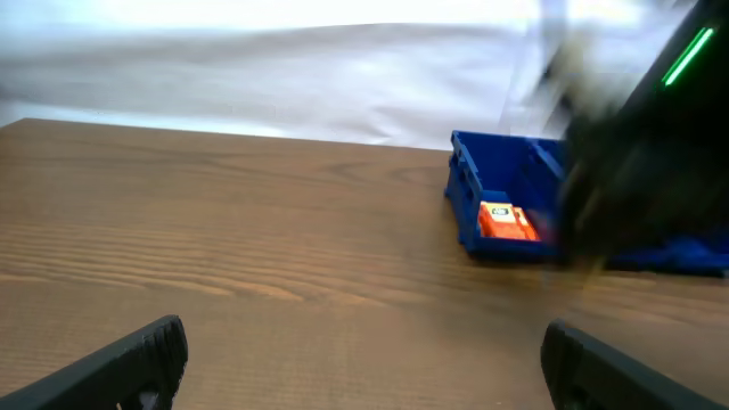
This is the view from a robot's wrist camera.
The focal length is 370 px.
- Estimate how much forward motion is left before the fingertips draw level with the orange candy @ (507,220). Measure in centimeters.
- Roughly 28.4 cm ahead of the tips.
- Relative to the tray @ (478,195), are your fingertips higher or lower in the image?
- In the image, the fingertips appear lower than the tray @ (478,195).
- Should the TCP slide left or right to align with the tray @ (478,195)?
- Confirmed: right.
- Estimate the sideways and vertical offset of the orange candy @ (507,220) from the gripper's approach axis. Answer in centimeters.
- Go 14.2 cm to the right and 11.5 cm down.
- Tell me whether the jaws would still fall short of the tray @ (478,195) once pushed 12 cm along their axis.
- yes
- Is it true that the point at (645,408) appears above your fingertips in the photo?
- No.
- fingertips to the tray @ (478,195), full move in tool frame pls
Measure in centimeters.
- In the gripper's own frame, the offset from the fingertips to the tray @ (478,195) is 10.1 cm to the right, 7.6 cm down and 26.1 cm forward.
